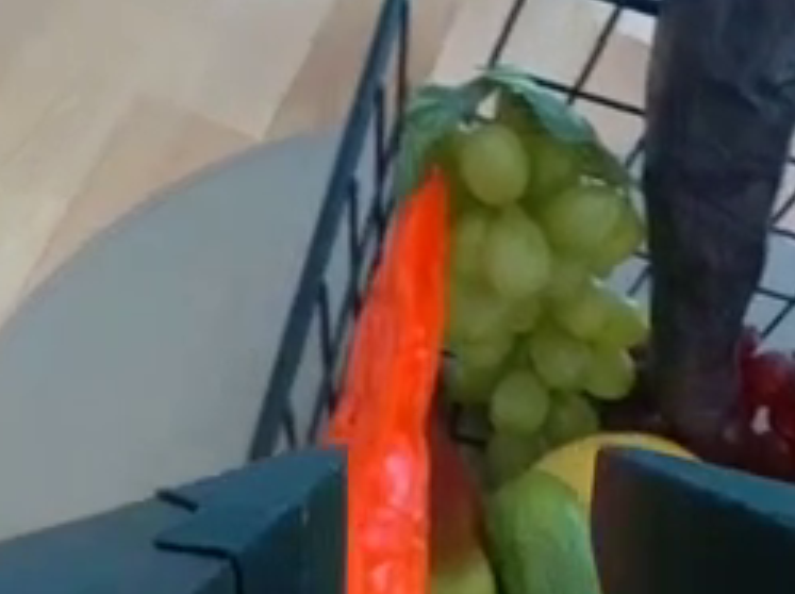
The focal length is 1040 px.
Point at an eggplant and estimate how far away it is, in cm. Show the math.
Pixel: (745, 4)
Edge pixels: (646, 150), (779, 183)
Span in pixels = sqrt((779 - 646)**2 + (183 - 150)**2) = 137 px
Real span ~ 3.4 cm
Distance = focal length * real span / span in pixels = 1040 * 3.4 / 137 = 25.8 cm
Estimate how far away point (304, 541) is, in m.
0.08
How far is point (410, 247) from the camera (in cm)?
27.1
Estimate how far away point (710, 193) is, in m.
0.26
